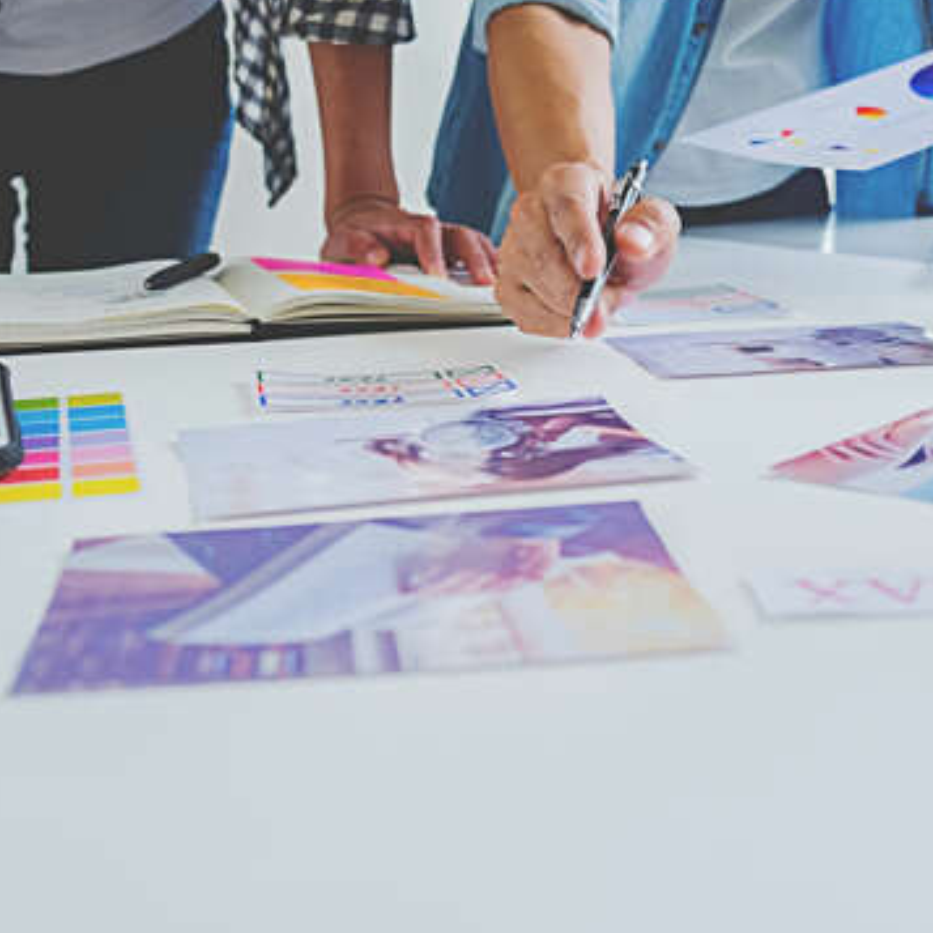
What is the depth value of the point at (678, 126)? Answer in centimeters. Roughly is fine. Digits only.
123
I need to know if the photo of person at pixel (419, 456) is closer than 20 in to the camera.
no
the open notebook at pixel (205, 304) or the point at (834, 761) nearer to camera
point at (834, 761)
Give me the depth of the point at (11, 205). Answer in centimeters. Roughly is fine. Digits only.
122
